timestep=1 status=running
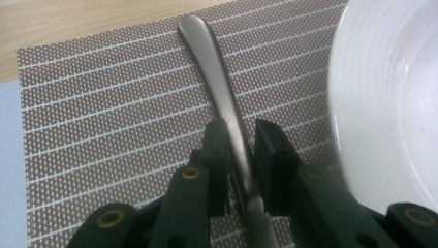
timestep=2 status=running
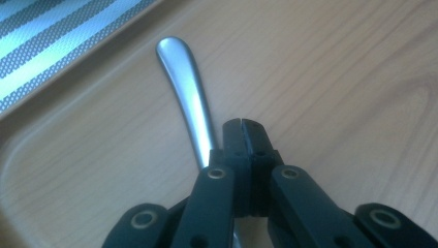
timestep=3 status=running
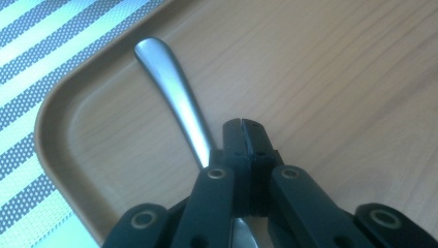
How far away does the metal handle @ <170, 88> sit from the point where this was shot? 11.8 centimetres.
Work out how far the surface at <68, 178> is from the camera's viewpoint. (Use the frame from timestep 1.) 10.5 centimetres.
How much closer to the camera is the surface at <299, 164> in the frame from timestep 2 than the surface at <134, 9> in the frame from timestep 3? 2.3 centimetres.
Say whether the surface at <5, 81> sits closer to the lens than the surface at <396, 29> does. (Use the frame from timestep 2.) Yes.
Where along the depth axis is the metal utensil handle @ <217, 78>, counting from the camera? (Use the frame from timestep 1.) 10.3 centimetres.
